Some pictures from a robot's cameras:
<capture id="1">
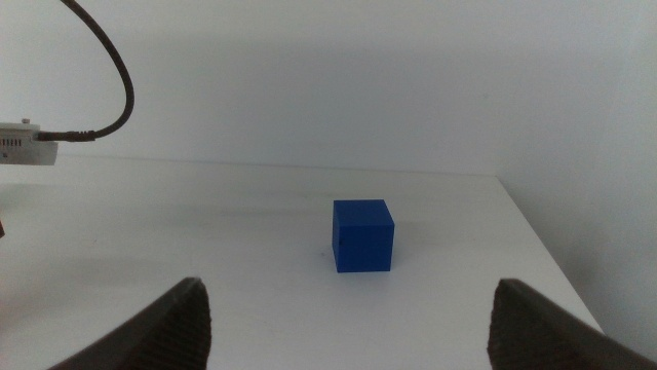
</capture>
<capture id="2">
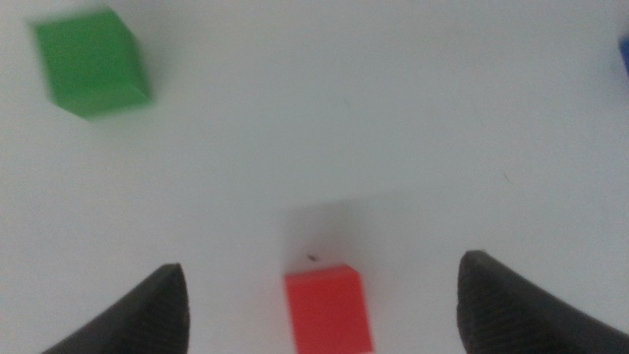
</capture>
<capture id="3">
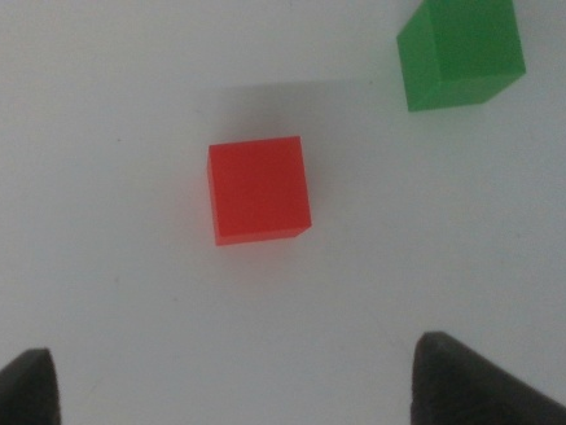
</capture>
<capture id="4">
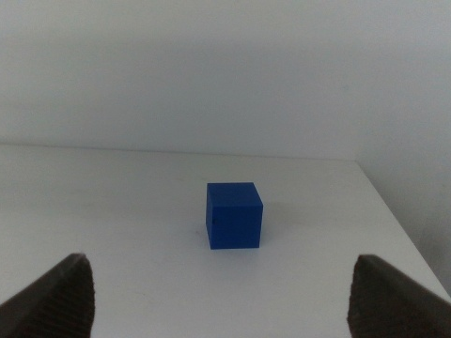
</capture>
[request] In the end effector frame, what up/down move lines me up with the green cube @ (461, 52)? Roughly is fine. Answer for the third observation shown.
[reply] Approximately 0.04 m up.
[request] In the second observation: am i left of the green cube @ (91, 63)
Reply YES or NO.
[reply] NO
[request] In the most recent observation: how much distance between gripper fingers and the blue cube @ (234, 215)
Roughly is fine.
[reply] Estimated at 0.30 m.
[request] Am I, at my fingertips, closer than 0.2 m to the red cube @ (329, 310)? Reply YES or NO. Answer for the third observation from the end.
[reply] YES
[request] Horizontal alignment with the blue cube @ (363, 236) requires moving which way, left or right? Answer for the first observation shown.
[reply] I'm going with right.
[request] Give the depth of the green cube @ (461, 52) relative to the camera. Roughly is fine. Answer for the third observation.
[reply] Roughly 0.32 m from the viewpoint.
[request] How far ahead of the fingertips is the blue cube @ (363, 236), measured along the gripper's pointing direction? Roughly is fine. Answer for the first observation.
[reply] Roughly 0.27 m.
